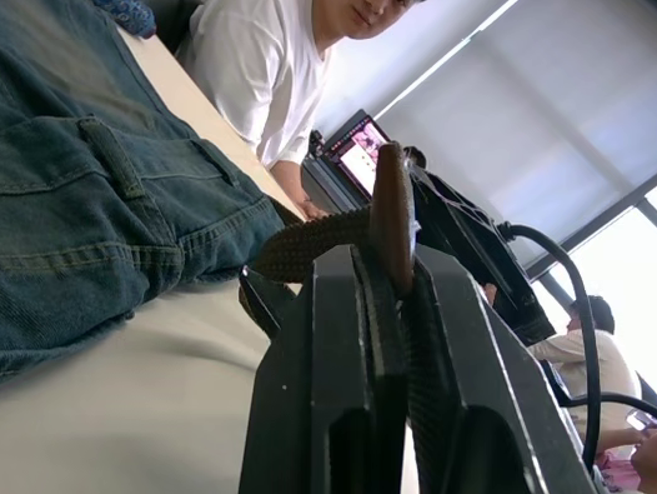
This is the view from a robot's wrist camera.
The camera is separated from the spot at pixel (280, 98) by 98.9 cm.
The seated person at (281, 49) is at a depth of 93.2 cm.
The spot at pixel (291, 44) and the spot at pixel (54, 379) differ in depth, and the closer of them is the spot at pixel (54, 379).
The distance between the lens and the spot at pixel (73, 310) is 20.0 cm.
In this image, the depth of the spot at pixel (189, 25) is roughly 94.4 cm.
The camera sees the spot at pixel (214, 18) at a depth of 92.4 cm.
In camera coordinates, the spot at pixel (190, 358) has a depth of 26.1 cm.
